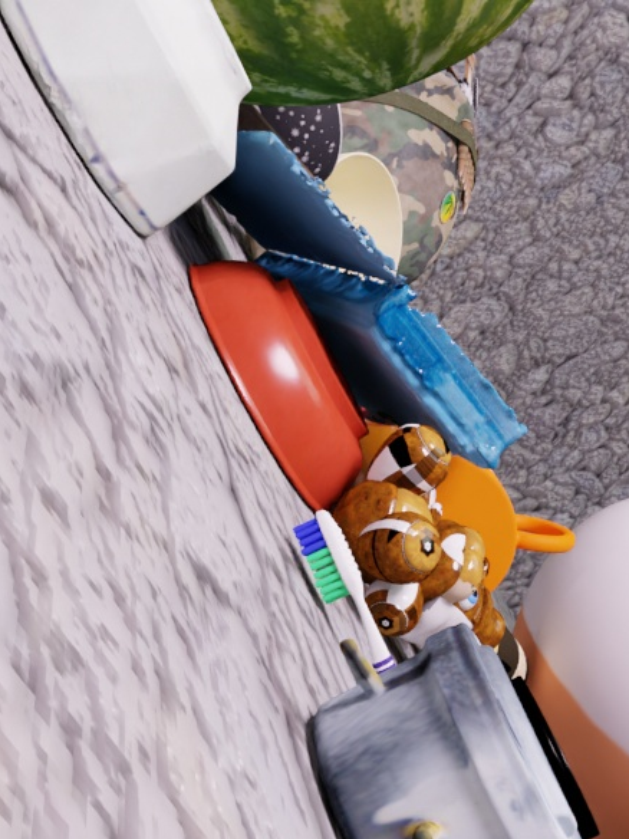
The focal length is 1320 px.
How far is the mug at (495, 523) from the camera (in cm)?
67.1
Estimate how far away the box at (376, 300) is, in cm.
63.5
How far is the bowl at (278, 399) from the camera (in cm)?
57.4
